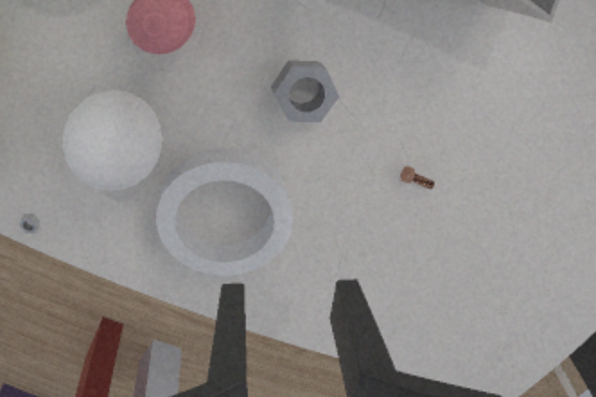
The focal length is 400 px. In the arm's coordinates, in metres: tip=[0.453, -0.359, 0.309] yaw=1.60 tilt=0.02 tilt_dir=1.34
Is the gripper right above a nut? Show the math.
Nut: pixel (311, 106)
Spot straight below the gripper: (248, 75)
Error right in the image ≈ 0.042 m
Error up in the image ≈ -0.020 m
Image right, in the arm's axes = (cos(yaw), sin(yaw)) = (cos(1.60), sin(1.60)) = (-0.029, 1.000)
Image up, in the arm's axes = (-sin(yaw), cos(yaw)) = (-1.000, -0.029)
Move = error right · image right + error up · image up = 0.042 · (-0.029, 1.000) + (-0.020) · (-1.000, -0.029) = (0.019, 0.043) m
Target = tip + move = (0.453, -0.359) + (0.019, 0.043) = (0.472, -0.316) m
Distance to move = √(0.019² + 0.043²) = 0.047 m
Lined up (within 0.02 m)? 0.047 ≥ 0.02, so no
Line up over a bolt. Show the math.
Bolt: pixel (415, 176)
Spot straight below the gripper: (248, 75)
Error right in the image ≈ 0.134 m
Error up in the image ≈ -0.078 m
Image right, in the arm's axes = (cos(yaw), sin(yaw)) = (cos(1.60), sin(1.60)) = (-0.029, 1.000)
Image up, in the arm's axes = (-sin(yaw), cos(yaw)) = (-1.000, -0.029)
Move = error right · image right + error up · image up = 0.134 · (-0.029, 1.000) + (-0.078) · (-1.000, -0.029) = (0.074, 0.136) m
Target = tip + move = (0.453, -0.359) + (0.074, 0.136) = (0.527, -0.223) m
Distance to move = √(0.074² + 0.136²) = 0.155 m
Lined up before moving (within 0.02 m)? 0.155 ≥ 0.02, so no
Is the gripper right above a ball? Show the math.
Ball: pixel (160, 20)
Spot straight below the gripper: (248, 75)
Error right in the image ≈ -0.051 m
Error up in the image ≈ 0.046 m
Image right, in the arm's axes = (cos(yaw), sin(yaw)) = (cos(1.60), sin(1.60)) = (-0.029, 1.000)
Image up, in the arm's axes = (-sin(yaw), cos(yaw)) = (-1.000, -0.029)
Move = error right · image right + error up · image up = -0.051 · (-0.029, 1.000) + 0.046 · (-1.000, -0.029) = (-0.045, -0.052) m
Target = tip + move = (0.453, -0.359) + (-0.045, -0.052) = (0.408, -0.411) m
Distance to move = √((-0.045)² + (-0.052)²) = 0.069 m
Lined up (within 0.02 m)? 0.069 ≥ 0.02, so no
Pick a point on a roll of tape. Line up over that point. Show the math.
Roll of tape: pixel (214, 252)
Spot straight below the gripper: (248, 75)
Error right in the image ≈ -0.031 m
Error up in the image ≈ -0.143 m
Image right, in the arm's axes = (cos(yaw), sin(yaw)) = (cos(1.60), sin(1.60)) = (-0.029, 1.000)
Image up, in the arm's axes = (-sin(yaw), cos(yaw)) = (-1.000, -0.029)
Move = error right · image right + error up · image up = -0.031 · (-0.029, 1.000) + (-0.143) · (-1.000, -0.029) = (0.144, -0.027) m
Target = tip + move = (0.453, -0.359) + (0.144, -0.027) = (0.597, -0.386) m
Distance to move = √(0.144² + (-0.027)²) = 0.147 m
Lined up before moving (within 0.02 m)? 0.147 ≥ 0.02, so no
